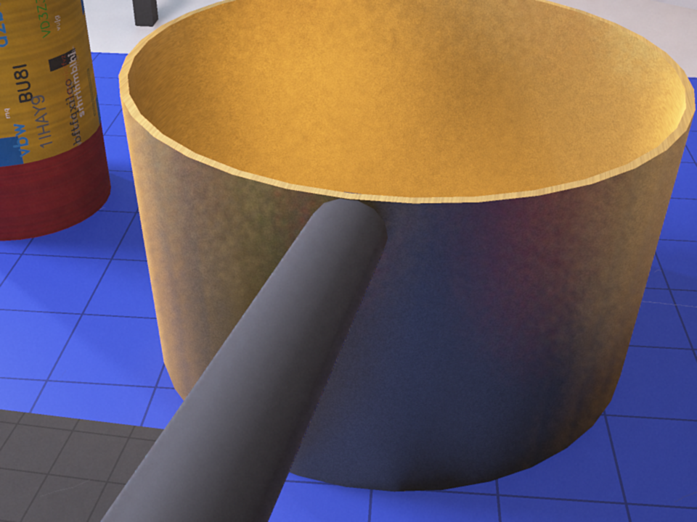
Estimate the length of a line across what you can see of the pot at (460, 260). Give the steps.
Physical span ≈ 17.5 cm
Opposite edges: (147, 260), (652, 260)
Span in the image = 652 - 147 = 505 px
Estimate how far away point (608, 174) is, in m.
0.25
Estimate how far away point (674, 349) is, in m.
0.37
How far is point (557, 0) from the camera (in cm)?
346.3
